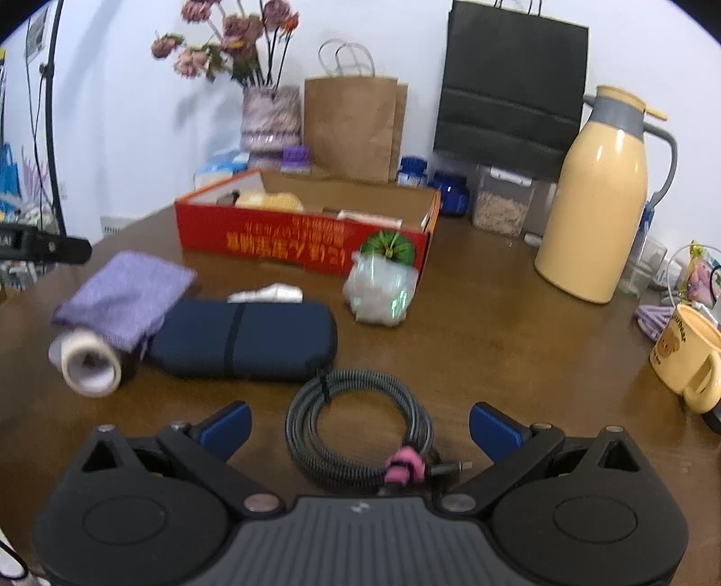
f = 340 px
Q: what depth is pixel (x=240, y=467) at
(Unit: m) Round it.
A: Roughly 0.18m
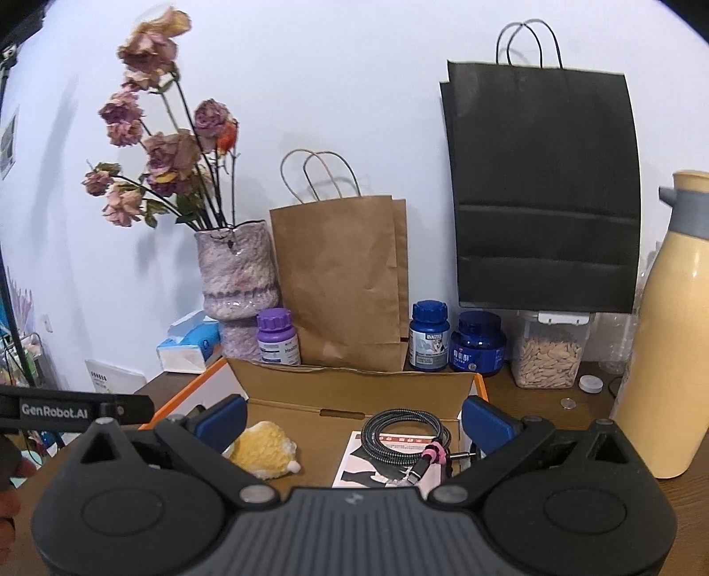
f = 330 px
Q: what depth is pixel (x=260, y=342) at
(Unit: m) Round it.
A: Roughly 0.49m
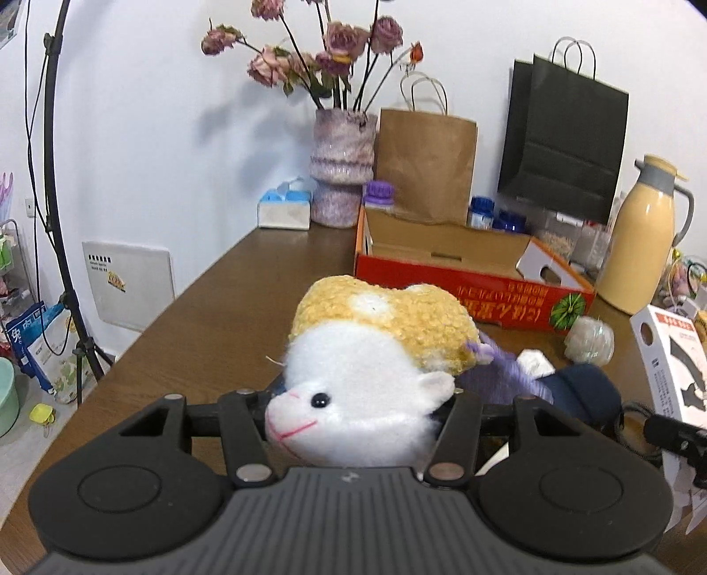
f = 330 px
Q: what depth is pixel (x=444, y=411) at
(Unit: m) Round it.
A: Roughly 0.10m
